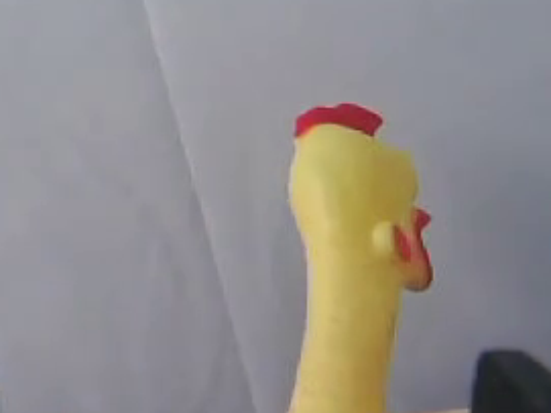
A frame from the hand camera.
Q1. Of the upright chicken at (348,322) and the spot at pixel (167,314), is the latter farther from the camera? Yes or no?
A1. Yes.

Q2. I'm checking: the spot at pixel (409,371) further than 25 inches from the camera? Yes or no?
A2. No.

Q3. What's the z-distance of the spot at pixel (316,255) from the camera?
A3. Around 31.4 centimeters.

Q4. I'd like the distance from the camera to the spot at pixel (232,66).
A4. Around 40.1 centimeters.

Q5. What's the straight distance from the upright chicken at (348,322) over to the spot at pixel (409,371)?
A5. Around 17.7 centimeters.

